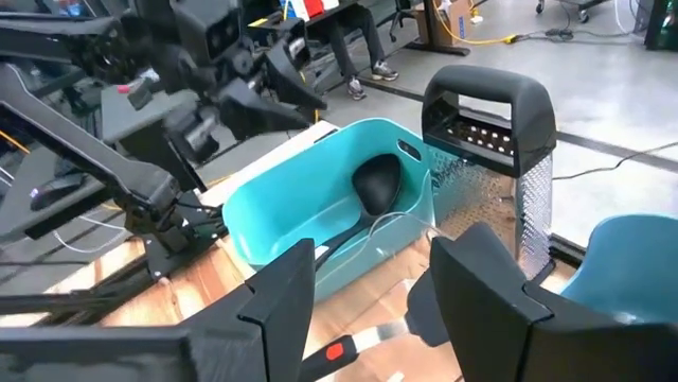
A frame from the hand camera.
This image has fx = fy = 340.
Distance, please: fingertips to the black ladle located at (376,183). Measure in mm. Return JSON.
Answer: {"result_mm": 434}
